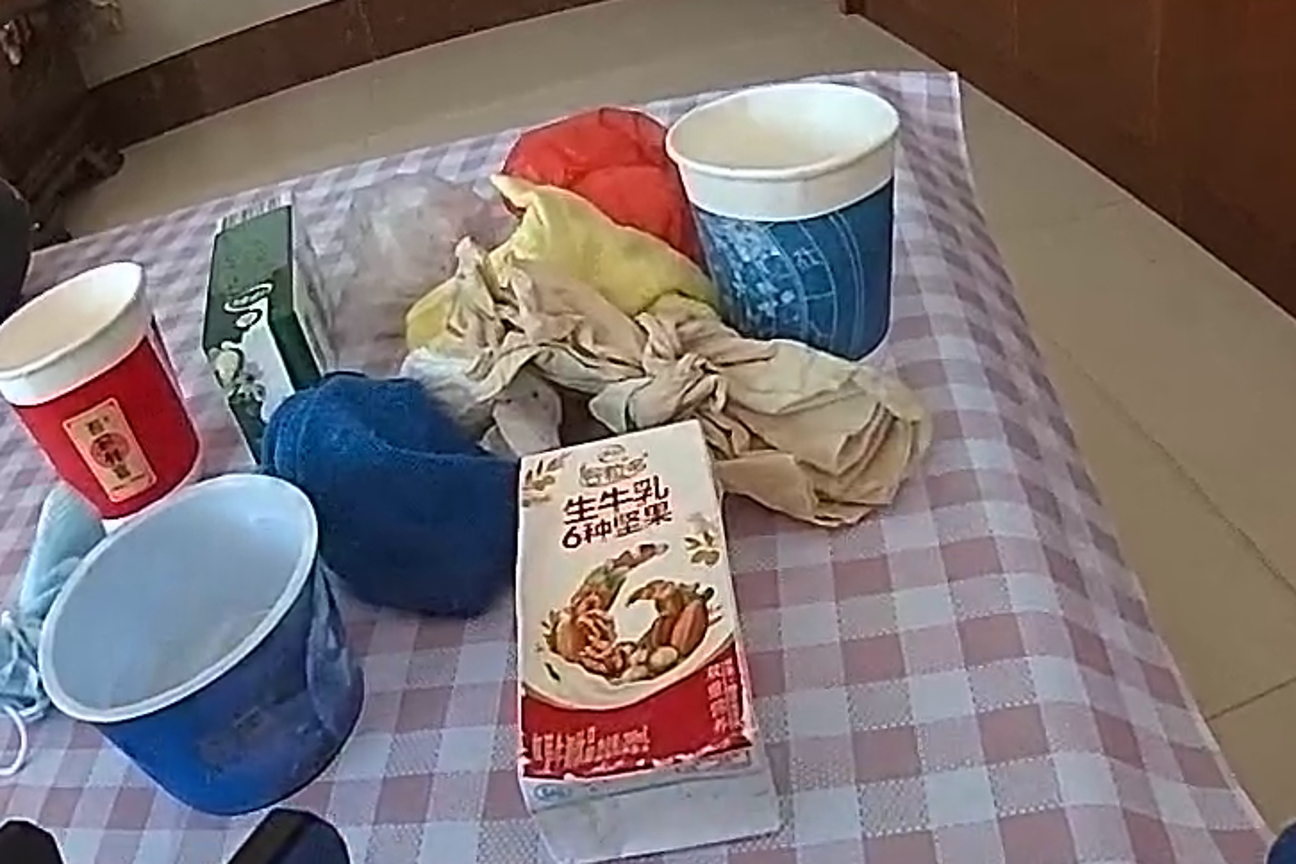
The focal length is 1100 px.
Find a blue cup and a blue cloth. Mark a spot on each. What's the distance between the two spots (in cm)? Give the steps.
Blue cup: pixel (827, 225), depth ≈ 30.9 cm
Blue cloth: pixel (411, 500), depth ≈ 28.4 cm
Difference across the image ≈ 13.8 cm
Depth difference = 30.9 − 28.4 = 2.5 cm
Straight-line distance = √(difference across the image² + depth difference²) = √(13.8² + 2.5²) = 14.0 cm
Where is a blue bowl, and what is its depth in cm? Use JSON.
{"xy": [191, 638], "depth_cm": 26.9}
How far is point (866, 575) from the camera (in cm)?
28.9
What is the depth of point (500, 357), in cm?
30.7
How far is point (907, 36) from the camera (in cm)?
198.3
